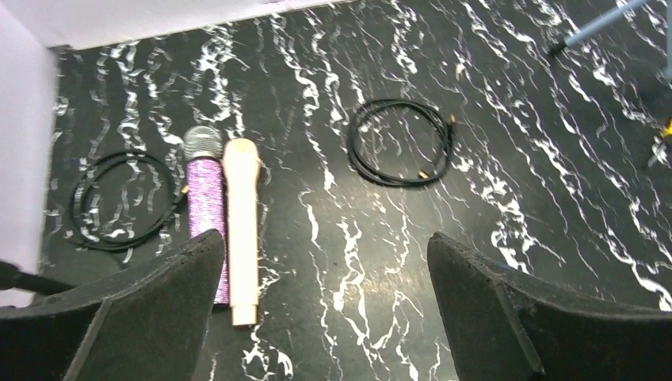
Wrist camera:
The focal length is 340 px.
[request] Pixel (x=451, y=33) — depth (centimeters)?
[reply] ~59.6 centimeters
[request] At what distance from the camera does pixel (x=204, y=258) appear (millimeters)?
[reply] ~126 millimeters
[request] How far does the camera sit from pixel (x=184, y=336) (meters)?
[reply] ~0.108 meters
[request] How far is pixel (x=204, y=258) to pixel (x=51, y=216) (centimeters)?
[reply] ~46.2 centimeters
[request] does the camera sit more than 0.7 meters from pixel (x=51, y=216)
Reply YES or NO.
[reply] NO
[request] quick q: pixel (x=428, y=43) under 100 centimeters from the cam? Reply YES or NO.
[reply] YES
